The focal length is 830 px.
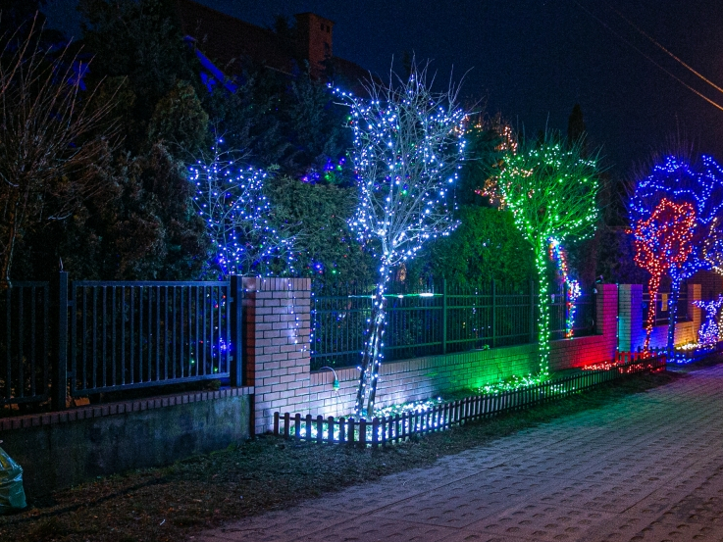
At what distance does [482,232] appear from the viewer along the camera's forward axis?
15818 millimetres

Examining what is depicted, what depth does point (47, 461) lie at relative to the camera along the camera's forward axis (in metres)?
7.27

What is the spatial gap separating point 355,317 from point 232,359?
9.24ft

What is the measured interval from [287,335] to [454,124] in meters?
4.51

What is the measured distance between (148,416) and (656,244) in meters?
16.0

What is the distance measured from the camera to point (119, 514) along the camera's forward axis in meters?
6.70

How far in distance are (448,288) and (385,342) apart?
2142 mm

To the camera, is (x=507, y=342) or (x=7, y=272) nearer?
(x=7, y=272)

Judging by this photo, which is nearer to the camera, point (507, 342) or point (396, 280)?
point (396, 280)

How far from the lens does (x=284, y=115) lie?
17648 millimetres

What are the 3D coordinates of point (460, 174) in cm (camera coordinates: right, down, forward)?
(228, -221, 1910)

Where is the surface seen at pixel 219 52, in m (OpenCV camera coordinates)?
(-4.09, -6.29, 23.82)

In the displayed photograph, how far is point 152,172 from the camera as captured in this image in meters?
10.2

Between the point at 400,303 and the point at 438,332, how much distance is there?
128cm

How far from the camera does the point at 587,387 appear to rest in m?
14.9

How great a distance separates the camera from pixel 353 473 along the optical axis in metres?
8.24

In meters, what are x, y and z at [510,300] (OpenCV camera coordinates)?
(2.87, 0.57, 16.04)

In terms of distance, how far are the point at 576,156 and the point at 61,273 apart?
12651 mm

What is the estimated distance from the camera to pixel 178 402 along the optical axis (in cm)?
857

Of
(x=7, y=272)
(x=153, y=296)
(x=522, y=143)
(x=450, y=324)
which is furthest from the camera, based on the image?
(x=522, y=143)

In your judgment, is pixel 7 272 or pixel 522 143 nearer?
pixel 7 272

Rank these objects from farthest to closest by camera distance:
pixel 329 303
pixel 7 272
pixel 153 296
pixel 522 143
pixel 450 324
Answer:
pixel 522 143 → pixel 450 324 → pixel 329 303 → pixel 153 296 → pixel 7 272

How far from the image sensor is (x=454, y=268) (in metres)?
15.3
